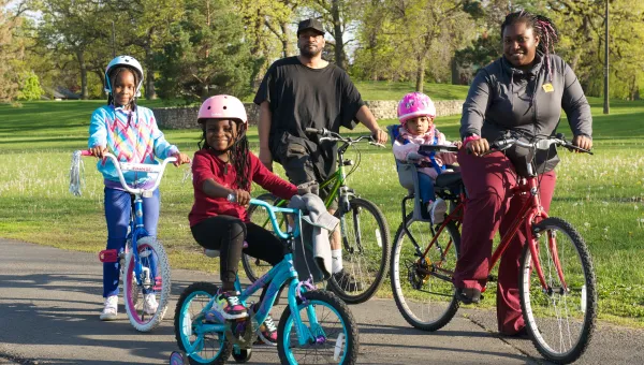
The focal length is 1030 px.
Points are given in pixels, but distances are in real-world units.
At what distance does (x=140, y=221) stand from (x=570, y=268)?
2944 millimetres

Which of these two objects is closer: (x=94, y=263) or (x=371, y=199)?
(x=94, y=263)

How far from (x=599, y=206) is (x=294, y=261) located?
29.1ft

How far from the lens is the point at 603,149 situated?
27.7m

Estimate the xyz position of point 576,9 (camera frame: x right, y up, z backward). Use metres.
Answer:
(18.20, 12.38, -73.69)

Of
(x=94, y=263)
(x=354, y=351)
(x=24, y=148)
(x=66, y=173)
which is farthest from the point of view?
(x=24, y=148)

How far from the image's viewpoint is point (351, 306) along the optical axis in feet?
24.7

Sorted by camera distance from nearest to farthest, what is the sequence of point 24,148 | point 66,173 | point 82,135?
point 66,173 < point 24,148 < point 82,135

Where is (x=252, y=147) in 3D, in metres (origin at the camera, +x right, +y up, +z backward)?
(-2.40, 1.21, -35.72)

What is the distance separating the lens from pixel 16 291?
8422 mm

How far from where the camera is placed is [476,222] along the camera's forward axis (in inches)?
235

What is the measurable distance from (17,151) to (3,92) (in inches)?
1298

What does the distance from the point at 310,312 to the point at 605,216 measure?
26.7ft

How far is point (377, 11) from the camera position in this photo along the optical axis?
6328 centimetres

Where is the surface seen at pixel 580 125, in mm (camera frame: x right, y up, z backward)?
(1515, 337, -6055)

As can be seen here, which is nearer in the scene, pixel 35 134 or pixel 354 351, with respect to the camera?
pixel 354 351

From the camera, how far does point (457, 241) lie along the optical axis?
6.62 meters

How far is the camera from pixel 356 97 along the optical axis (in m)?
8.27

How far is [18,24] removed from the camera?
70.4m

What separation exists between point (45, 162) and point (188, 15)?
3501cm

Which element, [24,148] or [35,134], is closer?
[24,148]

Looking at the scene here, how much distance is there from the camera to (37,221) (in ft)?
46.8

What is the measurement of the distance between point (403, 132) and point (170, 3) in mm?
70922
